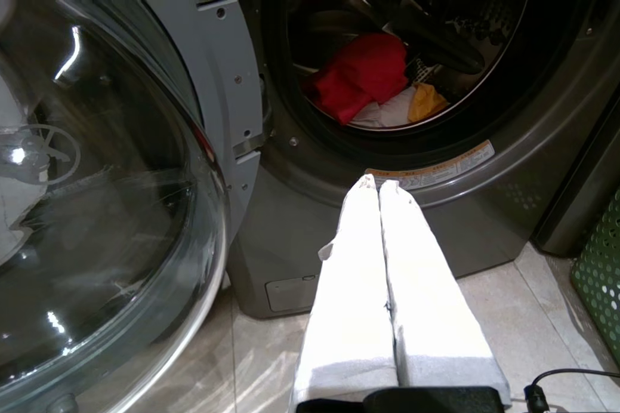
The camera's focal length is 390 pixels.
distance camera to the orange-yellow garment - 72.2 centimeters
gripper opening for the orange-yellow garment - 5.9 centimeters
